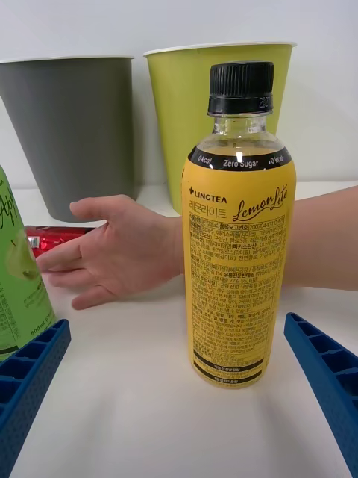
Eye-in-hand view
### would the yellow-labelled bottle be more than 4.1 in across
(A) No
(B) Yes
(A)

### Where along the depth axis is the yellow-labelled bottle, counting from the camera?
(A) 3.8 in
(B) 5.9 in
(B)

